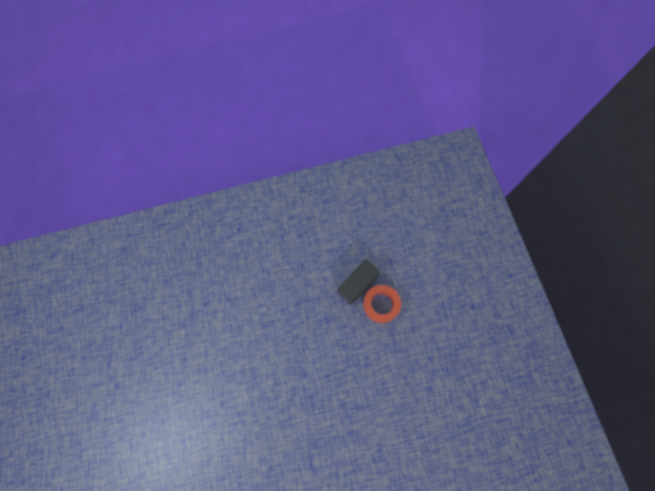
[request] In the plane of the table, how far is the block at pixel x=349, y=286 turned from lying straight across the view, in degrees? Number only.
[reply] 46
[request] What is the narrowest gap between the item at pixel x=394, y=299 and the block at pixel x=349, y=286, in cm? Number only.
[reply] 0.5
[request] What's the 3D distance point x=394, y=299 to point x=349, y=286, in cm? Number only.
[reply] 6.7
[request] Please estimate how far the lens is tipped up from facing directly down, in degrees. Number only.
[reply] 17
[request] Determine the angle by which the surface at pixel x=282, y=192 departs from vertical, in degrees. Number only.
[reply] 90
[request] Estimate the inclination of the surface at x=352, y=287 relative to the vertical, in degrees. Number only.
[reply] 90
